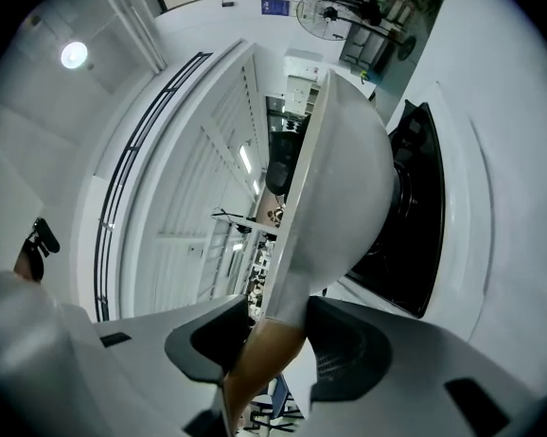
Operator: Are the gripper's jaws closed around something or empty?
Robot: The jaws are closed around something.
Operator: Please tell me whether point x=155, y=288 or point x=264, y=119 is farther from the camera.
Robot: point x=264, y=119
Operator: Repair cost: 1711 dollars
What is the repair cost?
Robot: The repair cost is 1711 dollars.
Operator: Next: point x=151, y=223 or point x=208, y=292, which is closer to the camera?
Robot: point x=151, y=223
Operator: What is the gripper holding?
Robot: It is holding the brown handle of a pale, round-bottomed pan.
Operator: Checking: how far is point x=251, y=183 from my camera right now? No need to be exact. Don't use digits.
Robot: four hundred ninety-five centimetres
Operator: Estimate depth: the spot at x=259, y=358. No need to be exact. Don't use digits.
Robot: seven centimetres
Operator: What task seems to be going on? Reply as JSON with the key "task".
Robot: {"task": "moving a pan by its handle at a stove"}
